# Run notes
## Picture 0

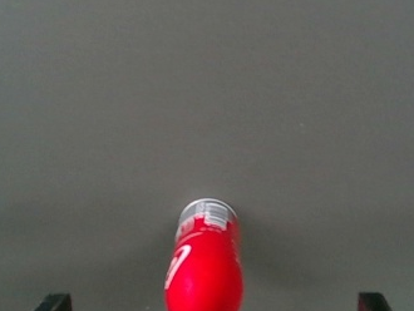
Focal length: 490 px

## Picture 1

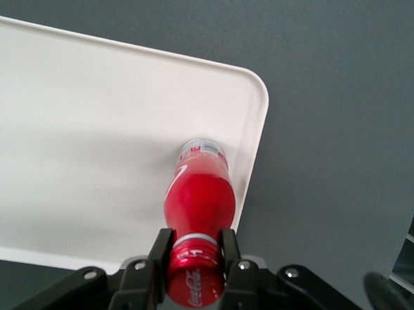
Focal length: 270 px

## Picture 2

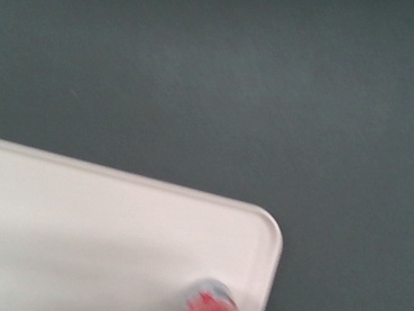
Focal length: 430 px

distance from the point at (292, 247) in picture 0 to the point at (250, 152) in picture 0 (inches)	3.8
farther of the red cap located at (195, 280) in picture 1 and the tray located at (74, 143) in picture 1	tray
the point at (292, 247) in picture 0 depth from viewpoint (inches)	16.9
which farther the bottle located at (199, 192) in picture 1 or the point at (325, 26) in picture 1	point at (325, 26) in picture 1
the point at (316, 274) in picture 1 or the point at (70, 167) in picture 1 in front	point at (70, 167) in picture 1
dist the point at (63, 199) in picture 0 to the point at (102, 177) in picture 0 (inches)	1.5
